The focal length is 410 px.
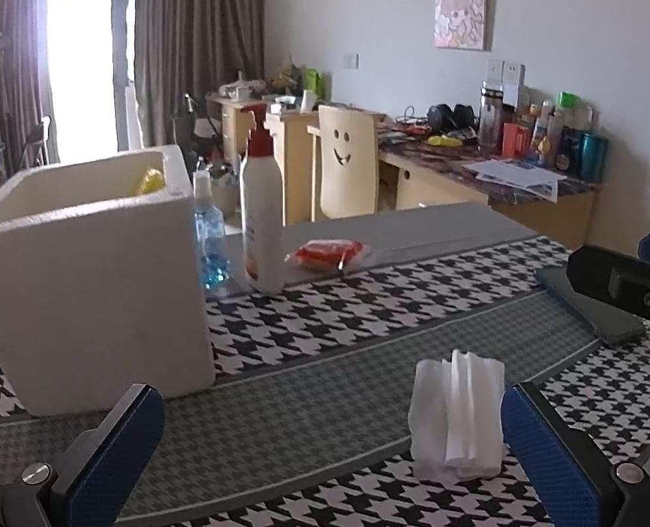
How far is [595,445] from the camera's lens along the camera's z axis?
7.1 centimetres

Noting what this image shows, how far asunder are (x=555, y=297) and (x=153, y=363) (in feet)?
1.458

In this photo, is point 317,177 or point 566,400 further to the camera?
point 317,177

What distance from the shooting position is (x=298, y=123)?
186.6 cm

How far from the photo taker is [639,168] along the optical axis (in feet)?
3.066

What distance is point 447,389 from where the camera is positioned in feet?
0.994

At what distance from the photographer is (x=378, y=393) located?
31.5cm

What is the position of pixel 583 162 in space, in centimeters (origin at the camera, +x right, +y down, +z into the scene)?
(79.2, -31.4, 105.2)

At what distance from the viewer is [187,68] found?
3.274 metres

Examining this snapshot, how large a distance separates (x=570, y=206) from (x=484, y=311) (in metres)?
0.801

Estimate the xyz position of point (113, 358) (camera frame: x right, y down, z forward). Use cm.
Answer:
(-15.3, 6.8, 26.2)

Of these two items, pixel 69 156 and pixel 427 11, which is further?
pixel 69 156

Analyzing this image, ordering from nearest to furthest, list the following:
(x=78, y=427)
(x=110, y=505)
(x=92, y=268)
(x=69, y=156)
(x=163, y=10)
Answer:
(x=110, y=505)
(x=92, y=268)
(x=78, y=427)
(x=163, y=10)
(x=69, y=156)

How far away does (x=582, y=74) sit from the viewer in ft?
3.363

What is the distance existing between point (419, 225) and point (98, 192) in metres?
0.471

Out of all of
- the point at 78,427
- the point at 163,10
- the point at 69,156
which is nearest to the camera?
the point at 78,427

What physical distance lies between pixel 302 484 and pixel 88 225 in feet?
0.691

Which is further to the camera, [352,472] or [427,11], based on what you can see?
[427,11]

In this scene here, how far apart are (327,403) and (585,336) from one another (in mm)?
295

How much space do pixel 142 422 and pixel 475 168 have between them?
1.069 meters

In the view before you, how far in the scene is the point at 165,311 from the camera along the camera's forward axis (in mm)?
264

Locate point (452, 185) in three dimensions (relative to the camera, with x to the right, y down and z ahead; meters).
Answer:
(0.299, -0.184, 0.917)

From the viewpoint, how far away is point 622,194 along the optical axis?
100.8 cm
